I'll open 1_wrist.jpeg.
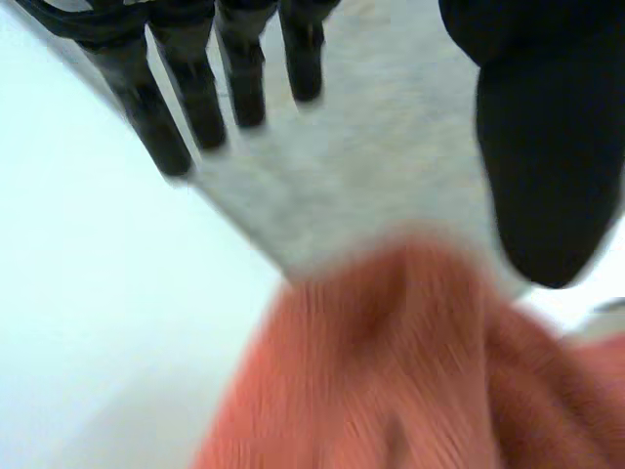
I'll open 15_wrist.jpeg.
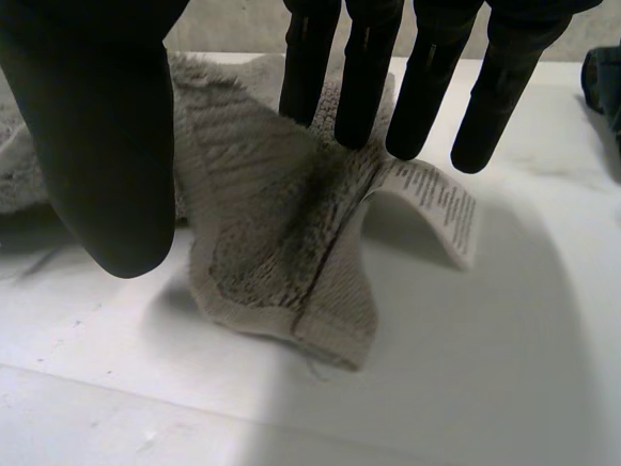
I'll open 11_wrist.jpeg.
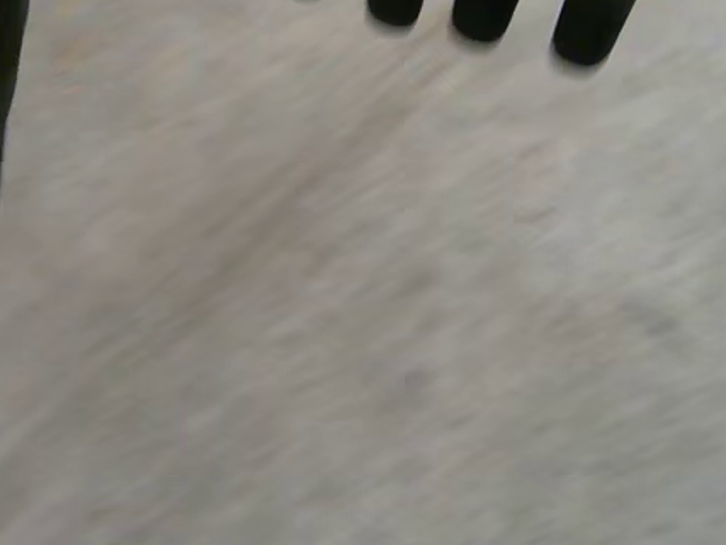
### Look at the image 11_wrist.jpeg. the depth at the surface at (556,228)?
roughly 0.566 m

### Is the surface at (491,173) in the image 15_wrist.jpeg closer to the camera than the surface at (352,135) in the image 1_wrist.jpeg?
yes

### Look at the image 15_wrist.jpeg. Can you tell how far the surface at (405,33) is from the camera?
roughly 0.515 m

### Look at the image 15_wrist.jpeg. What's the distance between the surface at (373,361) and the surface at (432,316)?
roughly 0.037 m

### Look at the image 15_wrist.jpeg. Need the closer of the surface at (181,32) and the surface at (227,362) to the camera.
the surface at (227,362)

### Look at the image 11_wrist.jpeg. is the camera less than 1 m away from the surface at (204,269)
yes

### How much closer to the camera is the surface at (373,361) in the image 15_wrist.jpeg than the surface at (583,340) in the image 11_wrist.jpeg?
0.368 m

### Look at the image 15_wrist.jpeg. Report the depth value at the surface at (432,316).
roughly 0.192 m

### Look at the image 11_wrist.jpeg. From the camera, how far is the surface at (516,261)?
roughly 0.559 m

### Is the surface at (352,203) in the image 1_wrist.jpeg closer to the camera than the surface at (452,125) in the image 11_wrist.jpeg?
yes

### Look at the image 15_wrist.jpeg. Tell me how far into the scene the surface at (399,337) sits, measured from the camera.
roughly 0.183 m

